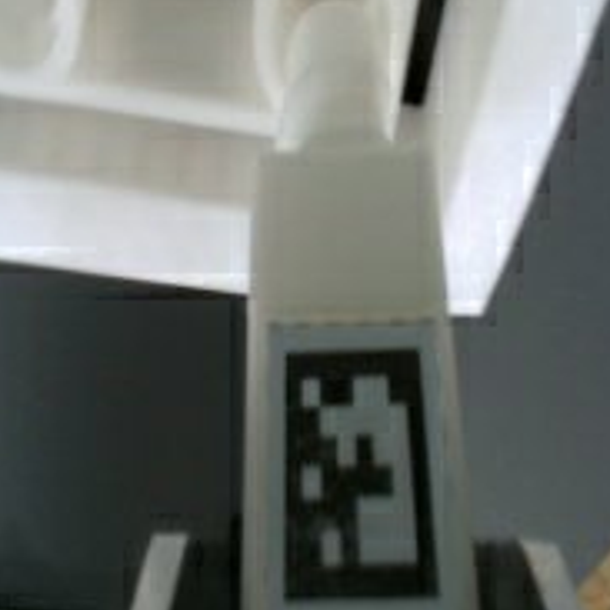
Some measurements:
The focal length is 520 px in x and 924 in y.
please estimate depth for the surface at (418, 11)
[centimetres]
Looks like 14.6 cm.
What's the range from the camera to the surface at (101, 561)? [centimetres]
Estimated at 31.7 cm.
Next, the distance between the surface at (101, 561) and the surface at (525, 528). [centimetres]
Around 24.7 cm.
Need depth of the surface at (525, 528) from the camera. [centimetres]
Its depth is about 30.1 cm.
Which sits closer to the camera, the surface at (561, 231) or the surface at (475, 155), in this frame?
The surface at (475, 155) is nearer.
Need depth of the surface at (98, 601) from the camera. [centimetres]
34.7 cm or so.
